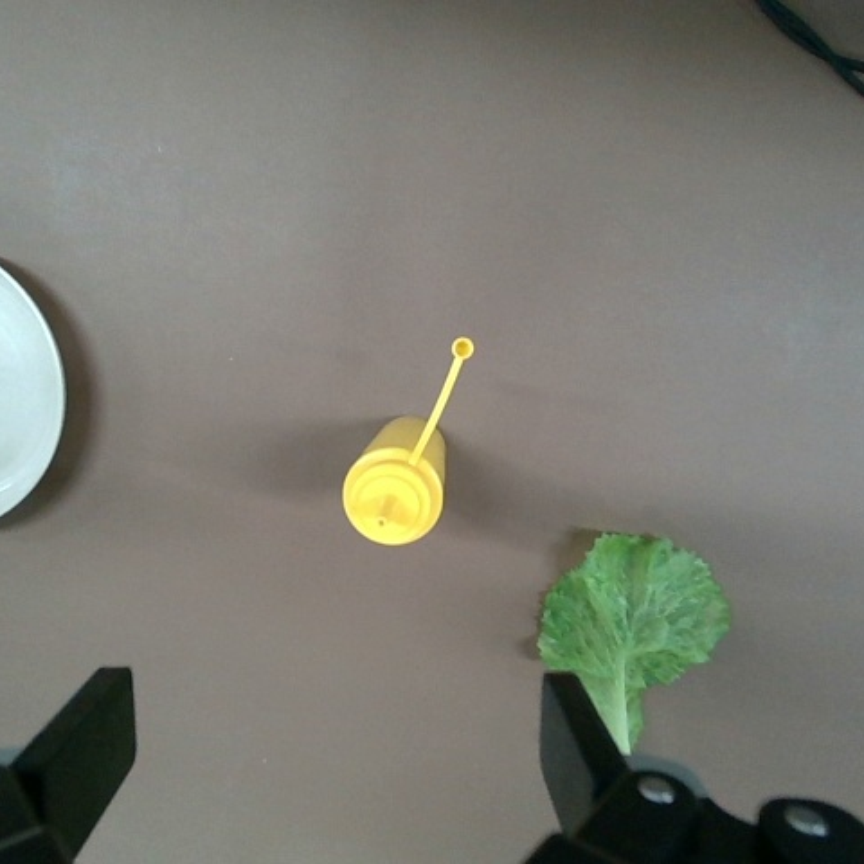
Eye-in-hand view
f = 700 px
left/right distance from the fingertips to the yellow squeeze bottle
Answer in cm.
Right 1.5 cm

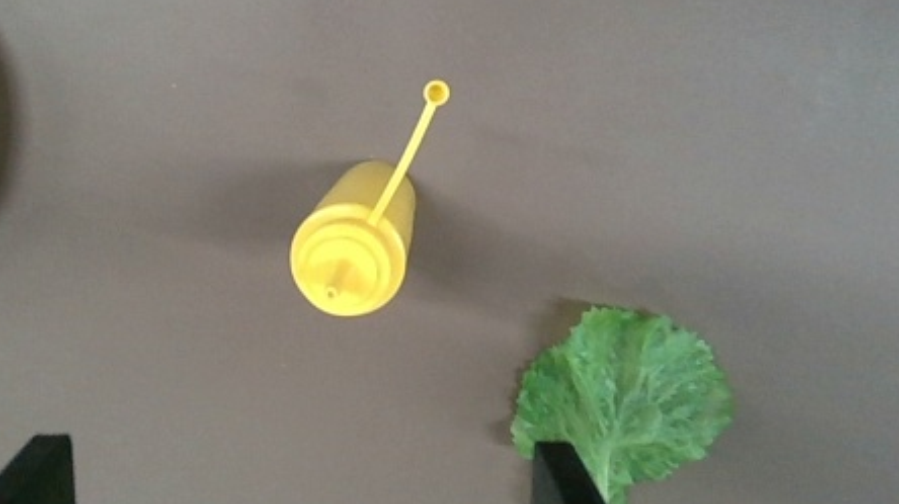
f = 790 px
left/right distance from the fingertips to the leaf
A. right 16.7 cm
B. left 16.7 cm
A

